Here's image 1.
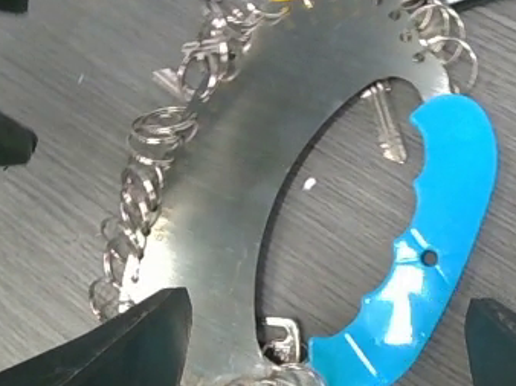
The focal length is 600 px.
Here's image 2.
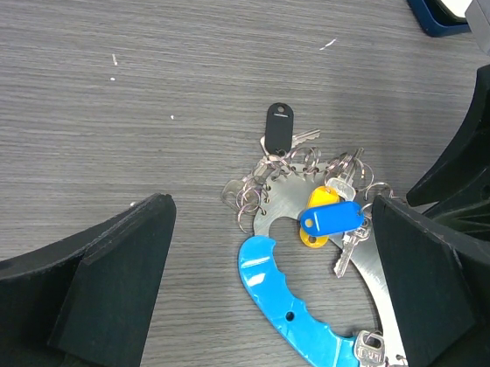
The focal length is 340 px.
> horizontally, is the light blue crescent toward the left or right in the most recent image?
right
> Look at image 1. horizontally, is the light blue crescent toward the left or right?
right
